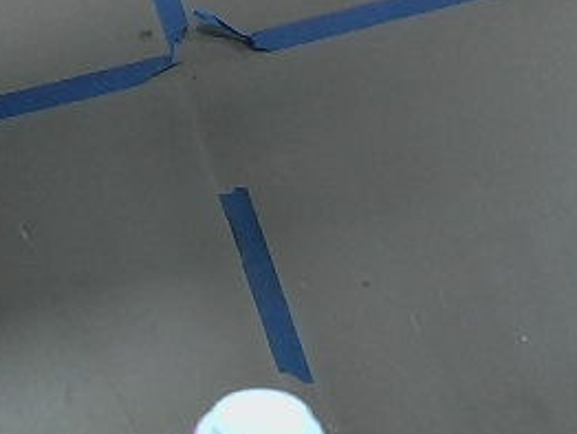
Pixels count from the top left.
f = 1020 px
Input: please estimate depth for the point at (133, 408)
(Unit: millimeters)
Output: The depth is 322 mm.
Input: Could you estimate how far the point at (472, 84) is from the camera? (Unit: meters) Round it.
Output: The depth is 0.39 m.
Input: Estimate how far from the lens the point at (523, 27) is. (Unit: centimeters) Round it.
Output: 40 cm or so.
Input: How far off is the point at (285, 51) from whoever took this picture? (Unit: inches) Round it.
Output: The depth is 15 in.
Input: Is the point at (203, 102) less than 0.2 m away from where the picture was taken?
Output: no
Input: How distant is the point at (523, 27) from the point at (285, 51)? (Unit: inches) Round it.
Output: Somewhere around 4 in.
